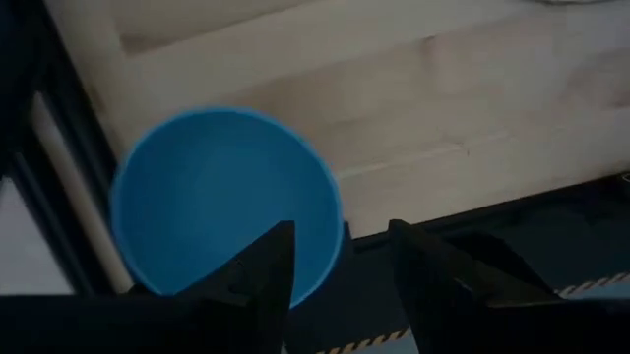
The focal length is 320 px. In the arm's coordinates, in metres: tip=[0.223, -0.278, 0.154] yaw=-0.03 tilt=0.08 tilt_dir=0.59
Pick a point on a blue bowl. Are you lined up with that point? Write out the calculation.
Blue bowl: pixel (224, 197)
Going straight down, the gripper lands at: (324, 164)
Gap right in the picture ≈ -0.075 m
Gap up in the picture ≈ -0.036 m
Picture right, in the arm's axes = (cos(yaw), sin(yaw)) = (cos(-0.03), sin(-0.03)) = (1.000, -0.030)
Picture up, in the arm's axes = (-sin(yaw), cos(yaw)) = (0.030, 1.000)
Move = gap right × picture right + gap up × picture up = -0.075 × (1.000, -0.030) + (-0.036) × (0.030, 1.000) = (-0.076, -0.034) m
Target = tip + move = (0.223, -0.278) + (-0.076, -0.034) = (0.147, -0.312) m
Length of the move = √((-0.076)² + (-0.034)²) = 0.083 m
Lined up (within 0.02 m)? 0.083 ≥ 0.02, so no
